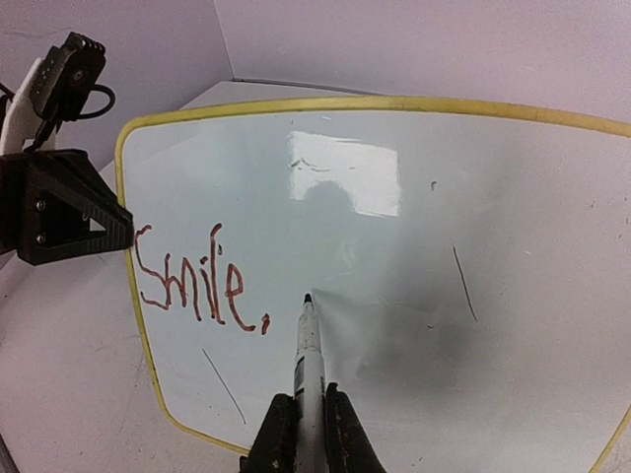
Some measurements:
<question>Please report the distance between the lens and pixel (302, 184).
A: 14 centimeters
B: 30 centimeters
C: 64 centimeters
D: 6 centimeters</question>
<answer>A: 14 centimeters</answer>
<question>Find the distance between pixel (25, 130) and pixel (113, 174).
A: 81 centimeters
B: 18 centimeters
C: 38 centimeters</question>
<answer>C: 38 centimeters</answer>
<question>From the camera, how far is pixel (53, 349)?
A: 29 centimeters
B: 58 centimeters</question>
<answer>A: 29 centimeters</answer>
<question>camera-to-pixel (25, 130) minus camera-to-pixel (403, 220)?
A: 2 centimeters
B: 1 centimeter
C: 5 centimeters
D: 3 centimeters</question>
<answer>D: 3 centimeters</answer>
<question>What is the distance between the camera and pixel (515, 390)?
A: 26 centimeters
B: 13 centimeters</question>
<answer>B: 13 centimeters</answer>
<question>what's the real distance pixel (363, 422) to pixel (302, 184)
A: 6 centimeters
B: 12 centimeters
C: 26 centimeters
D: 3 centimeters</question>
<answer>B: 12 centimeters</answer>
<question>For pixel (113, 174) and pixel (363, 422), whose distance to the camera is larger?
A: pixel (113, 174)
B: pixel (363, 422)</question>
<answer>A: pixel (113, 174)</answer>
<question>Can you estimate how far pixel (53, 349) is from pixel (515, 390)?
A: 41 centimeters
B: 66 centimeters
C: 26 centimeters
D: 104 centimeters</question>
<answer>A: 41 centimeters</answer>
